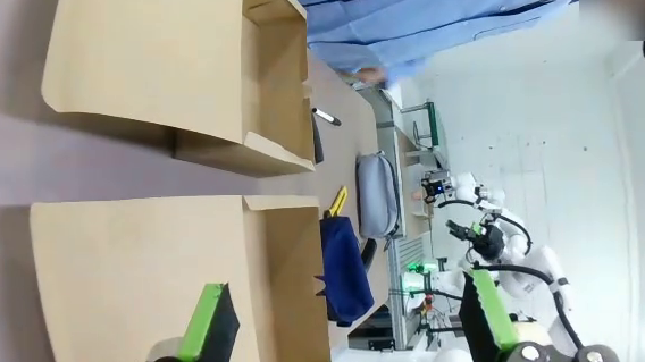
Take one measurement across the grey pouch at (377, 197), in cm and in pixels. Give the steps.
Actual span ≈ 20.8 cm
Endpoints: (375, 153), (380, 237)
Apparent span = √((380 − 375)² + (237 − 153)²) = 84 px
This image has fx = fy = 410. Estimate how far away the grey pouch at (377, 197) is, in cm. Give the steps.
Distance = focal length × actual span / apparent span = 410 × 20.8 / 84 = 101.5 cm
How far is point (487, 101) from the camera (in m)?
3.301
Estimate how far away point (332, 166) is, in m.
0.842
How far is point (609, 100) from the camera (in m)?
2.987
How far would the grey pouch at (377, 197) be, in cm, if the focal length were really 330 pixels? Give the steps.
Distance = focal length × actual span / apparent span = 330 × 20.8 / 84 = 81.7 cm
